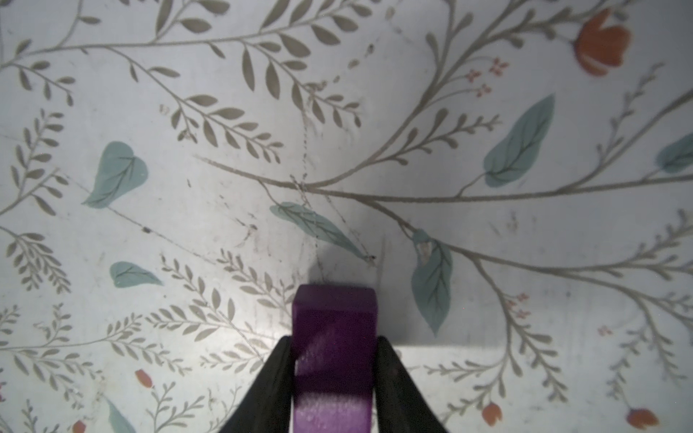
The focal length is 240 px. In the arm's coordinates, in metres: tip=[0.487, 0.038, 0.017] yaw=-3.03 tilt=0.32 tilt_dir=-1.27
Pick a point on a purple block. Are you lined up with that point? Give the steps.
Purple block: at (335, 311)
Spot straight below the gripper: (337, 350)
Error right in the image ≈ -0.001 m
Error up in the image ≈ 0.021 m
Image right, in the arm's axes = (cos(yaw), sin(yaw)) = (cos(-3.03), sin(-3.03)) = (-0.994, -0.111)
Image up, in the arm's axes = (-sin(yaw), cos(yaw)) = (0.111, -0.994)
Move = error right × image right + error up × image up = -0.001 × (-0.994, -0.111) + 0.021 × (0.111, -0.994) = (0.003, -0.021) m
Target = tip + move = (0.487, 0.038) + (0.003, -0.021) = (0.490, 0.017) m
Length of the move = √(0.003² + (-0.021)²) = 0.021 m
Lined up (within 0.02 m)? 0.021 ≥ 0.02, so no
